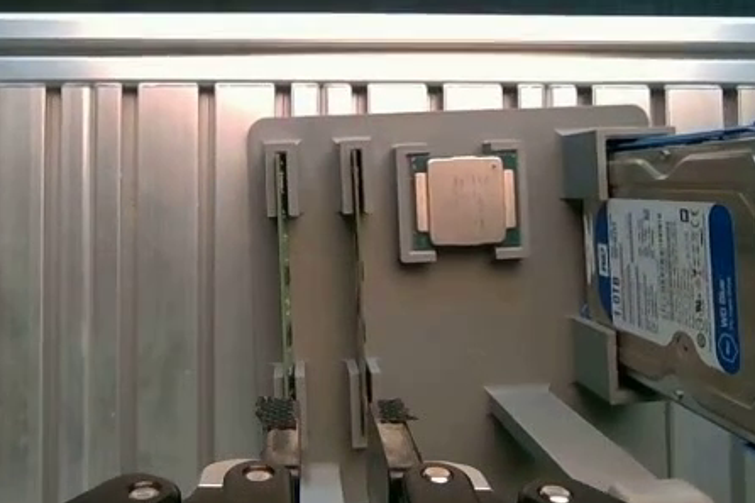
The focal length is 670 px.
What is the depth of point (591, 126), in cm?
34.7
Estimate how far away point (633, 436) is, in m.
0.34
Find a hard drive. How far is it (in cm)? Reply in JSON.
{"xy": [716, 270], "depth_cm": 23.4}
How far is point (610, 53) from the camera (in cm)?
35.6
